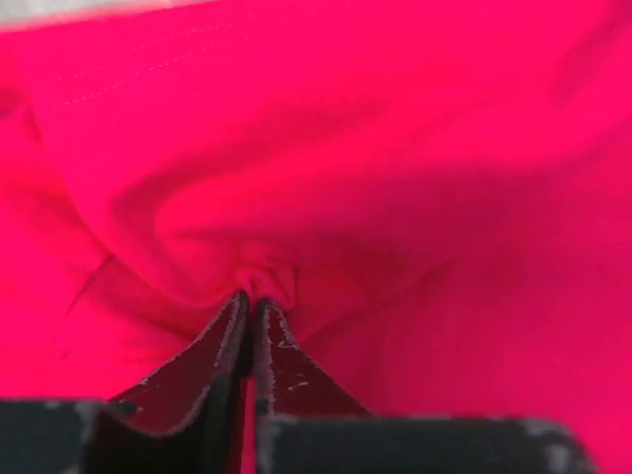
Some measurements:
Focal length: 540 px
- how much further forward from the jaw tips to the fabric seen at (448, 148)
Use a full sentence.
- In the gripper's forward direction, the gap from the tips to the fabric seen at (448, 148) measures 36 mm.
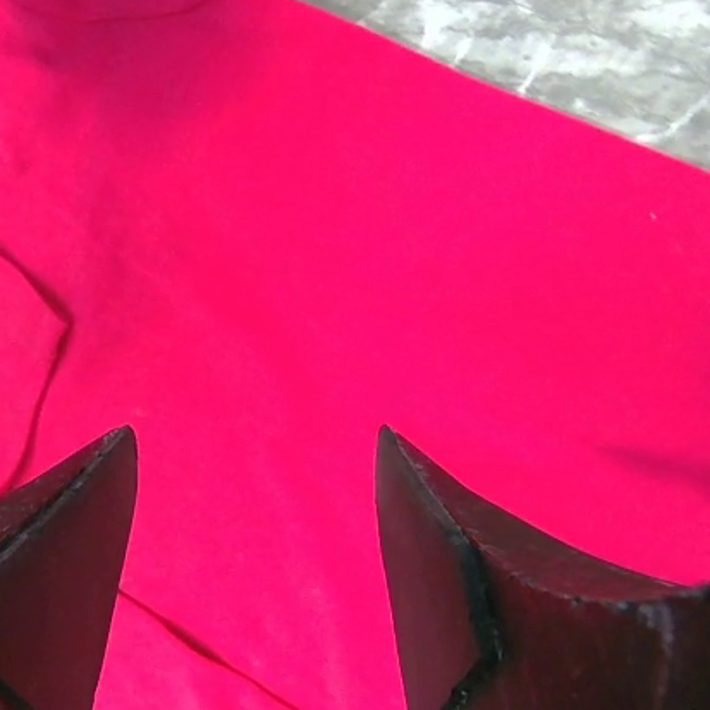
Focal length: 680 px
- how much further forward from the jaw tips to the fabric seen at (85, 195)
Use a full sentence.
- In the gripper's forward direction, the gap from the tips to the fabric seen at (85, 195) measures 149 mm.
